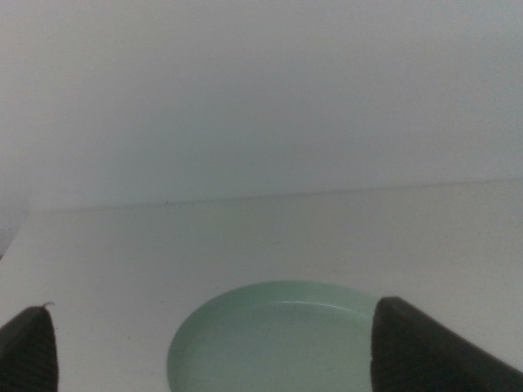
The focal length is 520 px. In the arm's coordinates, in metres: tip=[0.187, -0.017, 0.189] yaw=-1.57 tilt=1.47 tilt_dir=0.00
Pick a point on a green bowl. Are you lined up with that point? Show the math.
Green bowl: at (271, 351)
Where the gripper would land if lowered straight down: below the picture
Offset right in the picture ~ 0.045 m
Offset up in the picture ~ 0.212 m
Picture right, in the arm's axes = (cos(yaw), sin(yaw)) = (cos(-1.57), sin(-1.57)) = (0.001, -1.000)
Picture up, in the arm's axes = (-sin(yaw), cos(yaw)) = (1.000, 0.001)
Move = offset right * picture right + offset up * picture up = 0.045 * (0.001, -1.000) + 0.212 * (1.000, 0.001) = (0.212, -0.045) m
Target = tip + move = (0.187, -0.017) + (0.212, -0.045) = (0.399, -0.062) m
Distance to move = sqrt(0.212**2 + (-0.045)**2) = 0.217 m
Lined up (within 0.02 m)? 0.217 >= 0.02, so no
